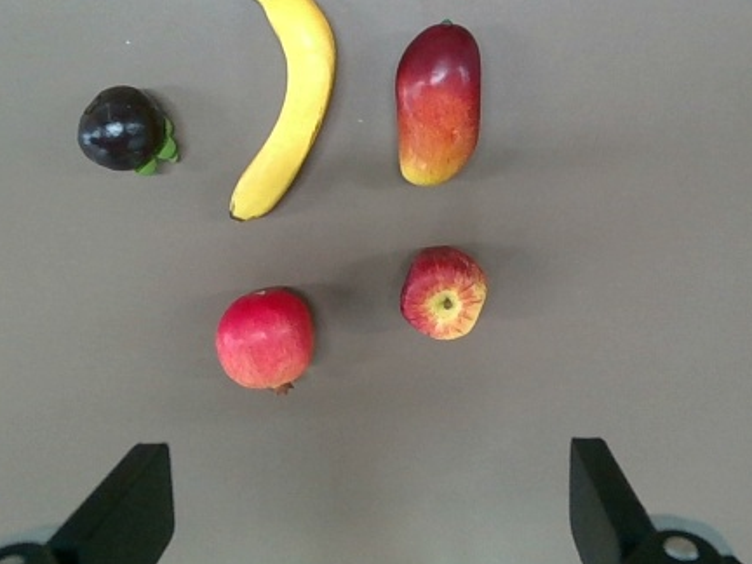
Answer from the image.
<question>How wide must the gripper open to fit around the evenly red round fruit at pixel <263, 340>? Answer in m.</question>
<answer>0.075m</answer>
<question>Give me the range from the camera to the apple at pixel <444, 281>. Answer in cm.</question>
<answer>51.7cm</answer>
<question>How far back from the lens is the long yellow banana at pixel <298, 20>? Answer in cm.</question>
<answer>48.9cm</answer>
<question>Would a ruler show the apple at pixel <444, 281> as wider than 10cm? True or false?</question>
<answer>false</answer>
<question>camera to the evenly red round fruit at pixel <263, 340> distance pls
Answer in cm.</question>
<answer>51.7cm</answer>
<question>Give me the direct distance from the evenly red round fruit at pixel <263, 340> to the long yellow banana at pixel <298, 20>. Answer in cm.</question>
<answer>24.2cm</answer>
